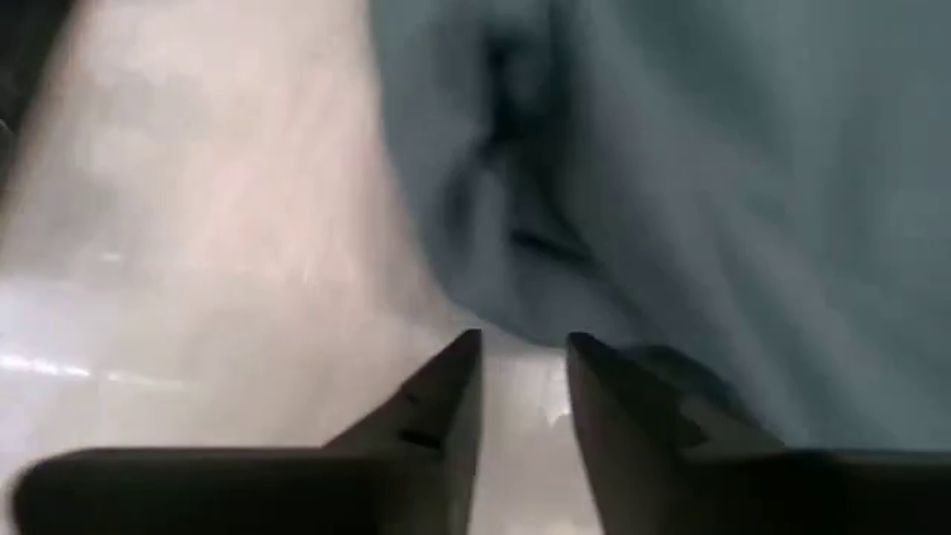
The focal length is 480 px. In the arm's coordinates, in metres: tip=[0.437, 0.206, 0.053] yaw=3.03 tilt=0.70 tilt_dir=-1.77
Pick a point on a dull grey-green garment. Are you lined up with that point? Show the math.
Dull grey-green garment: at (672, 156)
Going straight down, the gripper lands at: (502, 373)
Gap right in the image ≈ 0.050 m
Gap up in the image ≈ 0.062 m
Image right, in the arm's axes = (cos(yaw), sin(yaw)) = (cos(3.03), sin(3.03)) = (-0.994, 0.111)
Image up, in the arm's axes = (-sin(yaw), cos(yaw)) = (-0.111, -0.994)
Move = gap right × image right + gap up × image up = 0.050 × (-0.994, 0.111) + 0.062 × (-0.111, -0.994) = (-0.057, -0.056) m
Goal = tip + move = (0.437, 0.206) + (-0.057, -0.056) = (0.380, 0.150) m
Distance to move = √((-0.057)² + (-0.056)²) = 0.080 m
Lined up (within 0.02 m)? 0.080 ≥ 0.02, so no
